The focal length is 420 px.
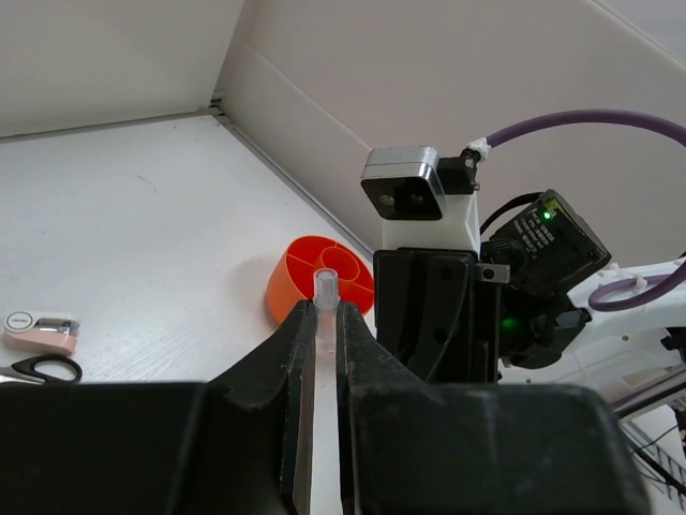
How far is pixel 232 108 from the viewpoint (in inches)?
37.29

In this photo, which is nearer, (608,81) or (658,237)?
(608,81)

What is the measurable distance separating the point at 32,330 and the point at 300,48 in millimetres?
668

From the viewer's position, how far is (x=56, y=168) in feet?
1.952

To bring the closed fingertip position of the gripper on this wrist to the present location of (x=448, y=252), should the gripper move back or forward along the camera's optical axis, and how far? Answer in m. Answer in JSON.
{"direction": "forward", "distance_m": 0.083}

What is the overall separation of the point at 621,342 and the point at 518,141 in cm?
38.1

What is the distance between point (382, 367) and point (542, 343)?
0.276 metres

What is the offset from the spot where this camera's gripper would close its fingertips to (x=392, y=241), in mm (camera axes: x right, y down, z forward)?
(35, -29, 111)

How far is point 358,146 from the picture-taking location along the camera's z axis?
0.840 metres

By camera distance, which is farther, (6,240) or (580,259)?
(6,240)

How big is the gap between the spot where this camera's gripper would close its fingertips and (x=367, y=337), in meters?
0.045

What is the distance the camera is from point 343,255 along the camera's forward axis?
24.45 inches

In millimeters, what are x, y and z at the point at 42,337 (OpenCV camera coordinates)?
(-310, 75, 423)

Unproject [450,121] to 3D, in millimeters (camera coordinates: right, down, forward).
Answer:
(185, -250, 739)

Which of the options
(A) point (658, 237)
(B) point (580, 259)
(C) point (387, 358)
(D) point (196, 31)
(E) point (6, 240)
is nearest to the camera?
(C) point (387, 358)

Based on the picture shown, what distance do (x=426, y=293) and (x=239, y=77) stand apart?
2.759 feet

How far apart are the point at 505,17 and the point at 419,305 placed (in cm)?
60.7

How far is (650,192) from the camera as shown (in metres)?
0.644

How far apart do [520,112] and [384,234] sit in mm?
545

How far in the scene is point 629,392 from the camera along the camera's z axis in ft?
2.437

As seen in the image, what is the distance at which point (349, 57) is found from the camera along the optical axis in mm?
778

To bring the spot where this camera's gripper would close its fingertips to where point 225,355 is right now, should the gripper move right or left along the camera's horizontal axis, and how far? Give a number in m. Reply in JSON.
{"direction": "left", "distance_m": 0.150}

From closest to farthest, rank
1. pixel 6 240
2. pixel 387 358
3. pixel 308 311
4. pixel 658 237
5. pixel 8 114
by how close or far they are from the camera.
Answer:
pixel 387 358, pixel 308 311, pixel 6 240, pixel 8 114, pixel 658 237

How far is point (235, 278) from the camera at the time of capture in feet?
2.073

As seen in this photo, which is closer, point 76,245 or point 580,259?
point 580,259

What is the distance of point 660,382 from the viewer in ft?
2.350

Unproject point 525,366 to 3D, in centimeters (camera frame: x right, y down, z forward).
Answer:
(14.4, 8.3, 33.5)
